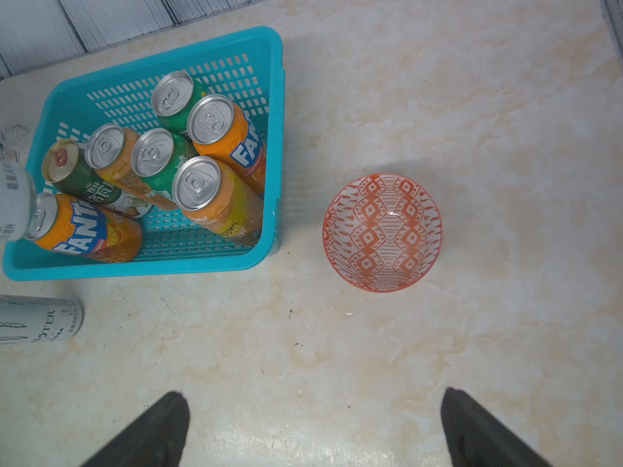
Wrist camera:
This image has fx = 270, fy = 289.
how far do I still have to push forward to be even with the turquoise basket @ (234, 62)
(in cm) 32.5
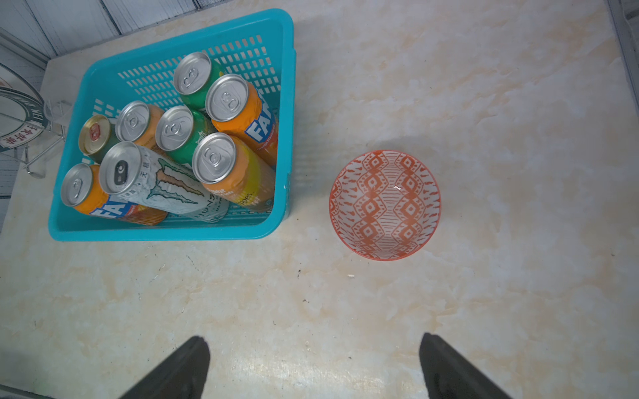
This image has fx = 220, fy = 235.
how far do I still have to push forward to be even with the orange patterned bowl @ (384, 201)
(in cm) 19.5
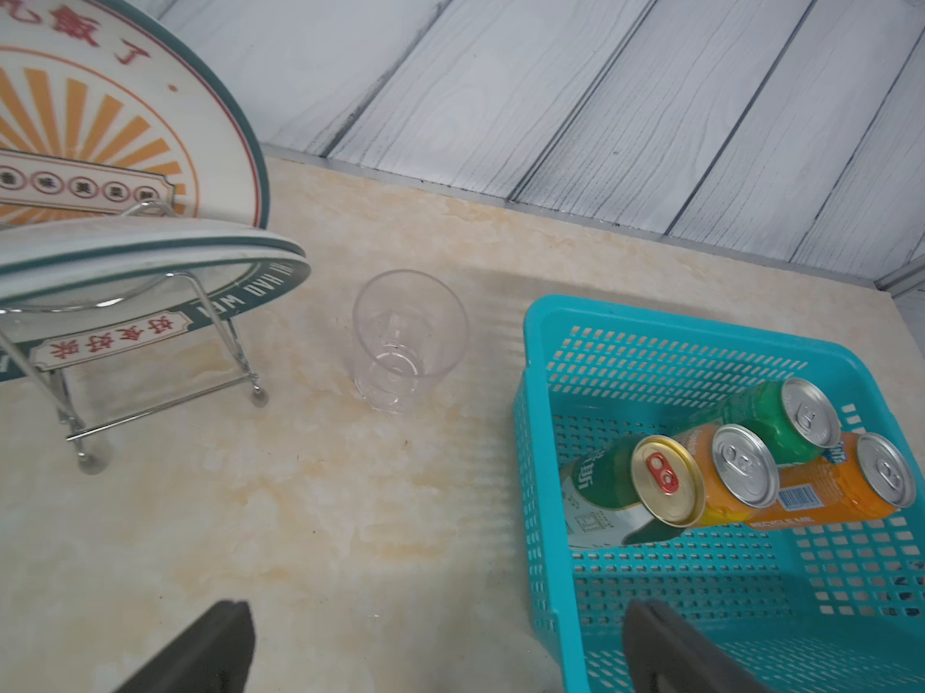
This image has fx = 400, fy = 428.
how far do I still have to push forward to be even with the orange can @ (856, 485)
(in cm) 16.9
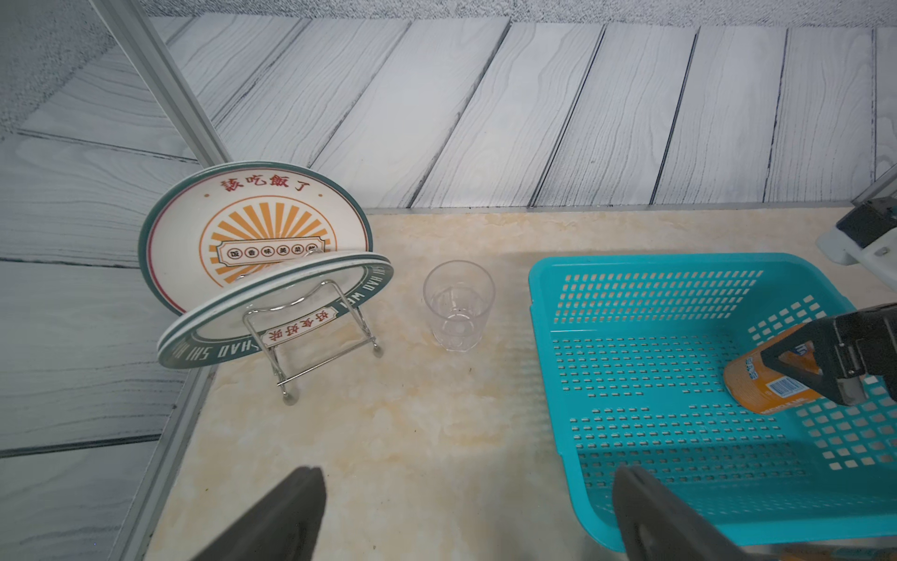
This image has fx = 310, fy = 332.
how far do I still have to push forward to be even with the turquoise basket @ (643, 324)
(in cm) 30.0
